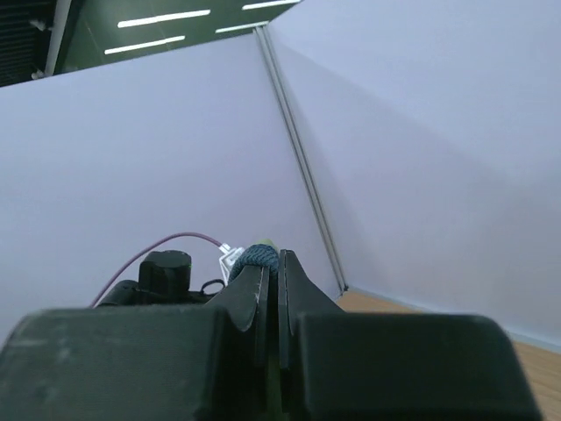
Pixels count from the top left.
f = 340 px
- camera-to-spot at pixel (74, 268) distance: 79.0 cm
- distance to the spot at pixel (287, 150) minus distance to the spot at pixel (384, 81): 31.5 cm
- the spot at pixel (173, 114) distance to camera: 91.1 cm
- camera range to the spot at pixel (280, 273): 10.8 cm
